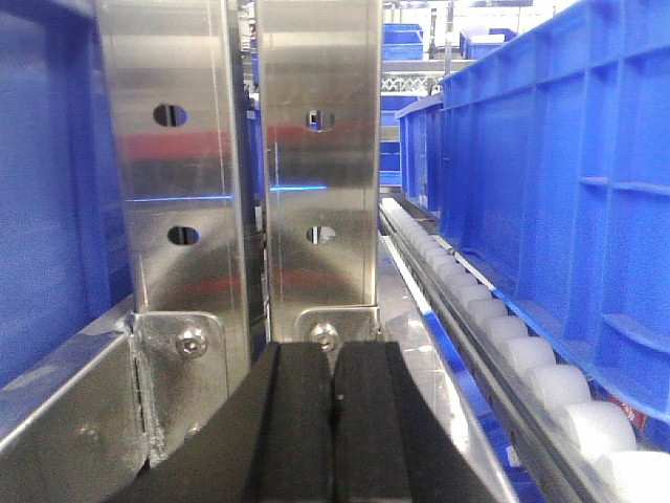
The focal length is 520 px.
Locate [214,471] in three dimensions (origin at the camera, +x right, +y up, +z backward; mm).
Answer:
(-14, -32, -69)

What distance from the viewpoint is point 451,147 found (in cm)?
48.7

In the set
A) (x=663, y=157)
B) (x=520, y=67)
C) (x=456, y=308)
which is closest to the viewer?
(x=663, y=157)

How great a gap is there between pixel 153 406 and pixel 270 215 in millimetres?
117

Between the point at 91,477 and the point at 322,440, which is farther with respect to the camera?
the point at 91,477

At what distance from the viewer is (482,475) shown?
17.3 centimetres

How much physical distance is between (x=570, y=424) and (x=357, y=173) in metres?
0.17

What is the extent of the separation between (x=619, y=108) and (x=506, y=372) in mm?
183

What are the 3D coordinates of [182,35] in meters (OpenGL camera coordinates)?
(-0.054, 0.074, -0.199)

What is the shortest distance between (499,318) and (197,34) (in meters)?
0.23

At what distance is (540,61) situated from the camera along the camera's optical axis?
0.904 ft

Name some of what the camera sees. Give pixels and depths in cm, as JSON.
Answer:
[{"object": "white roller track", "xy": [525, 347], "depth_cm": 29.4}]

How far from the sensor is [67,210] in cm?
25.3

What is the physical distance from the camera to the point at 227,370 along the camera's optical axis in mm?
243

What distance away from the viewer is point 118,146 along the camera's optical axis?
8.13 inches

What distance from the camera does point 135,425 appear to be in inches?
9.52

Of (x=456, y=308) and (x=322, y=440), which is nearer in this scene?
(x=322, y=440)

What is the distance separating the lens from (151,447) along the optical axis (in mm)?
257
